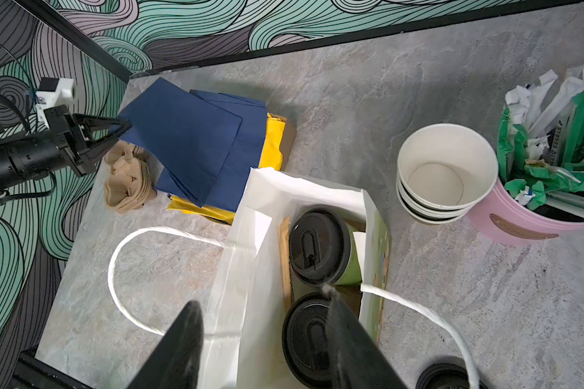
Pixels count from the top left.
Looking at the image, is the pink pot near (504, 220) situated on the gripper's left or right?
I'm going with right.

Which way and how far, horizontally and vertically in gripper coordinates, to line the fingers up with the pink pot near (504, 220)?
Shift 27.0cm to the right and 11.5cm down.

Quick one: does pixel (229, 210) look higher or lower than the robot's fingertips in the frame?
In the frame, pixel (229, 210) appears higher than the robot's fingertips.

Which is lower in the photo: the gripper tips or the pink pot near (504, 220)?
The gripper tips are lower in the photo.

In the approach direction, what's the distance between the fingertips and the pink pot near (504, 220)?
I'd say 18.5cm.

